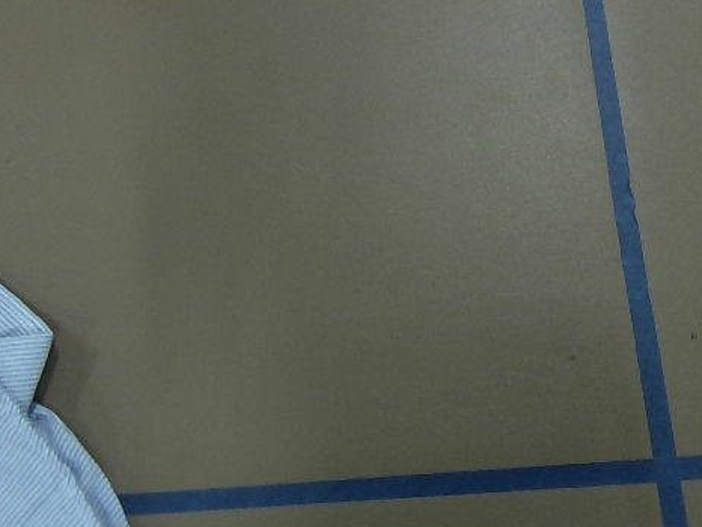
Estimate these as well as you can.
Of the two, point 91,21 and point 690,94, which one is farther back?
point 91,21

Between point 500,70 and point 91,21, how far is it? No need to be exact.
0.24 m

Measure the straight-line distance from point 202,472 to point 690,94. No need to be exact.
0.30 m

Need depth of point 567,3 from the camera. No need to be exact.
0.36 m

What is the distance between point 433,411 and point 567,3, measured point to point? No need to be exact.
0.22 m

If I'm looking through this camera, how far away is point 433,411? No need to be exact.
0.32 m

What's the camera's distance to point 333,482? No need to be exact.
0.32 m

